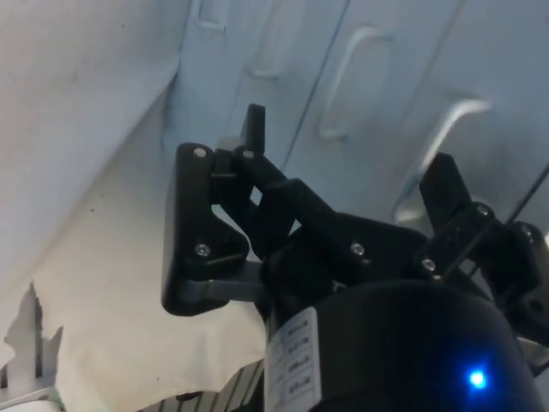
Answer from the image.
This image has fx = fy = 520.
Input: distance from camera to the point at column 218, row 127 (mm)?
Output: It's about 436 mm away.
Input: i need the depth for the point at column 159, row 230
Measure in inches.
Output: The camera is 23.7 in from the point at column 159, row 230.
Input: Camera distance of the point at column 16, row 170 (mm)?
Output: It's 452 mm away.
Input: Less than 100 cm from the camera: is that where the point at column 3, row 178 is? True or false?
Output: True
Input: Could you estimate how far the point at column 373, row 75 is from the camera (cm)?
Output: Depth: 29.2 cm.
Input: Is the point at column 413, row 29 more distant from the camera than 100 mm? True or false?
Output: True
